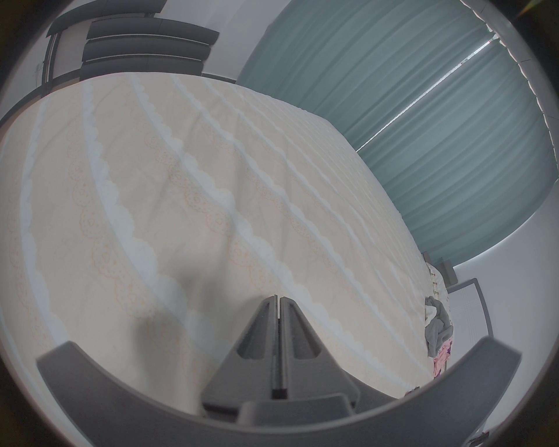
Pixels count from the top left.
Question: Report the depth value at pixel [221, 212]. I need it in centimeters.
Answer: 12.3 centimeters.

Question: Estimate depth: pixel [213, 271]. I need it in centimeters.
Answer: 9.7 centimeters.

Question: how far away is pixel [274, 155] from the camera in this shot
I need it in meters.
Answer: 0.222 meters.

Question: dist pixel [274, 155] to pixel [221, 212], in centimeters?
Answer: 14.4 centimeters.

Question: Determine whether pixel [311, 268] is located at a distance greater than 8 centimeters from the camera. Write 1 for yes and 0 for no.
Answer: 1

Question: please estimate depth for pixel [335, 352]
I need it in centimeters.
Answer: 11.9 centimeters.

